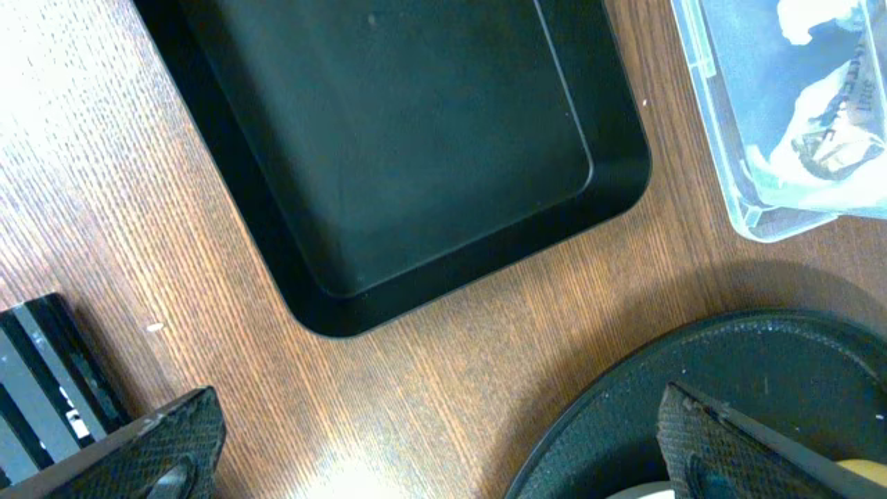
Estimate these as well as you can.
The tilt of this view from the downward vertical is 13°.
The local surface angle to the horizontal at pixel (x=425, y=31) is 0°.
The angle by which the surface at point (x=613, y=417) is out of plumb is 89°.
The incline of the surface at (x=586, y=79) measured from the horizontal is 72°.
